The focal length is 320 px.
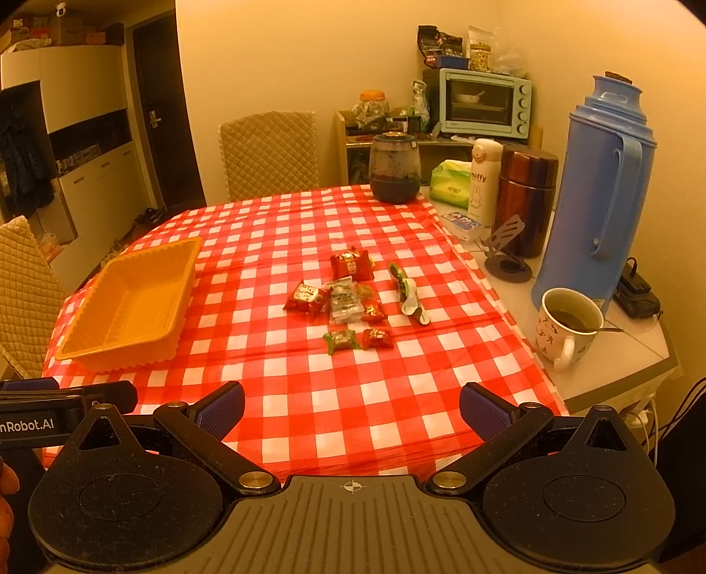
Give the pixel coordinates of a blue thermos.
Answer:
(596, 190)

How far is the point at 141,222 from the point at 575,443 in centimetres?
346.3

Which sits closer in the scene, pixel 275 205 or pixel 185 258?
pixel 185 258

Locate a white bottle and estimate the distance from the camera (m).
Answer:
(483, 181), 0.613 m

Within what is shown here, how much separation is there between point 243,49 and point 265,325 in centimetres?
150.3

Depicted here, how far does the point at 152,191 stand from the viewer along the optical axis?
2886 millimetres

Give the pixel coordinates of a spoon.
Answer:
(606,330)

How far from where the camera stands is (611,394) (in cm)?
32.0

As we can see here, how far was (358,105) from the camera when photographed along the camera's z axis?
51.54 inches

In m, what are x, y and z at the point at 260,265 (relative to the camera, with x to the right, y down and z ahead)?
(-0.167, -0.071, 0.583)

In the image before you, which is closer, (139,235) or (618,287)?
(618,287)

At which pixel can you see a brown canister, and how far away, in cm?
[525,199], 50.8 cm

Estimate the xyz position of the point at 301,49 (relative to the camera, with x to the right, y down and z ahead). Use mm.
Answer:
(-240, -1219, 1216)

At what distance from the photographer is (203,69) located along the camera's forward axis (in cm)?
120.1

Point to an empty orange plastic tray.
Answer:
(88, 349)

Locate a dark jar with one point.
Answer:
(394, 168)

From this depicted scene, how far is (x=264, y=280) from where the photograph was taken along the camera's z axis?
1.790 ft

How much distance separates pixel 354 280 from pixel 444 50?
142.5 centimetres

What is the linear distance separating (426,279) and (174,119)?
3.364 m

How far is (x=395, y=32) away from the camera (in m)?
1.192

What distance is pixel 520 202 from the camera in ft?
1.699

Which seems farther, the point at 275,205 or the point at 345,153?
the point at 345,153

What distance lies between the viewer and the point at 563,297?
1.236ft
